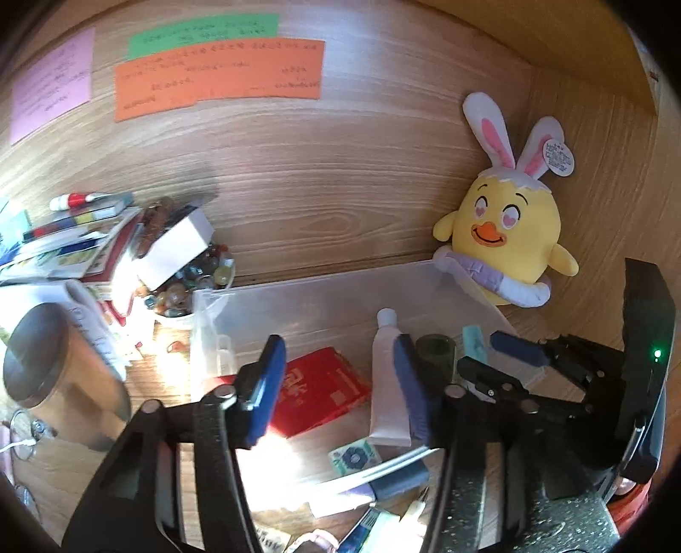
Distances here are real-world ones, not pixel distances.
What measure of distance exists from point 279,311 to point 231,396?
6.12 inches

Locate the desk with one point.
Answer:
(566, 314)

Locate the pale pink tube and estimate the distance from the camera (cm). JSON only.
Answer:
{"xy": [385, 378], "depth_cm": 20.6}

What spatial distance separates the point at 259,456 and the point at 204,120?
11.77 inches

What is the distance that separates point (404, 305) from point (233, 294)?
0.604ft

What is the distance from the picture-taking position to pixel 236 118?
0.202m

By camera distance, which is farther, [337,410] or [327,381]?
[327,381]

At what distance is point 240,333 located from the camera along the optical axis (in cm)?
23.3

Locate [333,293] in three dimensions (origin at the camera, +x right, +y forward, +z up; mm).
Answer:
(-7, 236, -16)

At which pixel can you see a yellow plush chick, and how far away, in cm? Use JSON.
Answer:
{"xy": [506, 238], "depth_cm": 25.4}

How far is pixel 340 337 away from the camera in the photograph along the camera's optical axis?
0.266 m

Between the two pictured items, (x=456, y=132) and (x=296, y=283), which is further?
(x=456, y=132)

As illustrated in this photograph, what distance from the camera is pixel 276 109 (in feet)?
0.691

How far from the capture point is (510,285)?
244 millimetres

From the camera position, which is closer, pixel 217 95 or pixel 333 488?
pixel 333 488

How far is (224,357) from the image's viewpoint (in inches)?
8.49

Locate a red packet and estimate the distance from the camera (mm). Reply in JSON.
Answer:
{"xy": [319, 389], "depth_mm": 181}

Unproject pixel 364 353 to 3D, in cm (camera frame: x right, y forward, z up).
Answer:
(2.4, 25.3, -7.8)

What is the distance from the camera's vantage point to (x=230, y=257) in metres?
0.245

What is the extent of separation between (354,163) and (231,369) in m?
0.251

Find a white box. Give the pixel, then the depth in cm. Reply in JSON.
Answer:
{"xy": [174, 246], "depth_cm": 19.0}

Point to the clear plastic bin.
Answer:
(323,285)

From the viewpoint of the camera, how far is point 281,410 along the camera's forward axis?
0.154m
